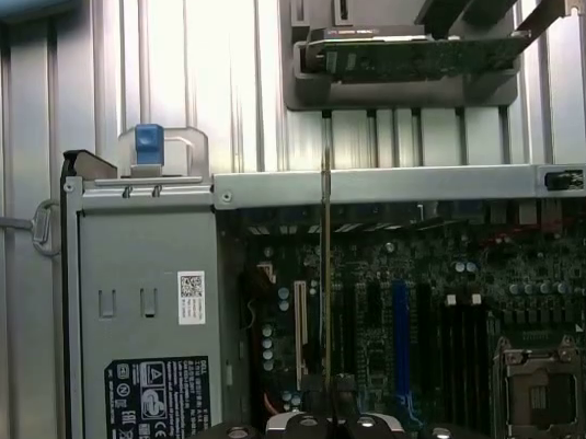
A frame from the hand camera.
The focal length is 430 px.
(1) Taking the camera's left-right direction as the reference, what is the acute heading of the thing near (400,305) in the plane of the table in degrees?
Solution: About 90°
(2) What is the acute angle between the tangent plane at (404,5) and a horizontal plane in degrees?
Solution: About 0°
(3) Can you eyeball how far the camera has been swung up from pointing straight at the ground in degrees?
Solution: About 6°
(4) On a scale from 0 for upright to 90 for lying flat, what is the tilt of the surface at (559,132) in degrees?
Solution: About 90°
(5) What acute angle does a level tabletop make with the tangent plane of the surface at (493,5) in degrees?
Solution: About 85°
